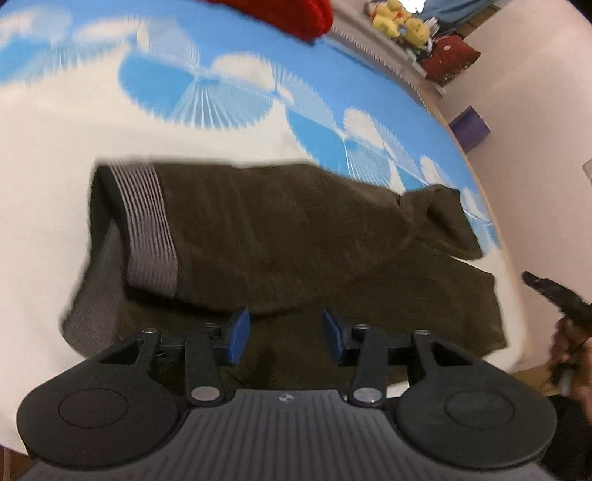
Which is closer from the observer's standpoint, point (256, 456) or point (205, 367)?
point (256, 456)

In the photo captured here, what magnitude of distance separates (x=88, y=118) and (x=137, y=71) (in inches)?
4.92

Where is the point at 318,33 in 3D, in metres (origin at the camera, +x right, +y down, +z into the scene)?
(0.090, -0.676, 0.664)

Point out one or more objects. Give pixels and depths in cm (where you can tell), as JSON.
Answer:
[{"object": "grey ribbed waistband", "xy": [147, 229]}, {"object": "pants", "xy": [281, 236]}, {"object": "bed sheet", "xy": [229, 92], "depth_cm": 37.2}, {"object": "red blanket", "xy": [289, 14], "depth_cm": 59.8}]

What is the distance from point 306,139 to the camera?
0.423 metres

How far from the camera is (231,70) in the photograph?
1.328 feet

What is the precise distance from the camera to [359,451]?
43 mm

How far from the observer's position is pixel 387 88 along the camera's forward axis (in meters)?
0.932

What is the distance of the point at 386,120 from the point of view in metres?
0.711

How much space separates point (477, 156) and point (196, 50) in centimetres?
163.0

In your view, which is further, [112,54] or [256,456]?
[112,54]

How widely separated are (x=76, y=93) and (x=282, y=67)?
1.428 feet

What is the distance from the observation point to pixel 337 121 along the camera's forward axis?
1.700 feet

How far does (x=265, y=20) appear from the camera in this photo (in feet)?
2.014

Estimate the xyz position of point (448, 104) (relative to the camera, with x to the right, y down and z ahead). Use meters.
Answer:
(0.994, -0.910, 1.346)

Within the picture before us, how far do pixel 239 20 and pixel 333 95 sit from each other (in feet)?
1.139

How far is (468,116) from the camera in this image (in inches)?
47.87

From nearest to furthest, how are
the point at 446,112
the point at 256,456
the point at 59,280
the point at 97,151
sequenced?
the point at 256,456 → the point at 59,280 → the point at 97,151 → the point at 446,112
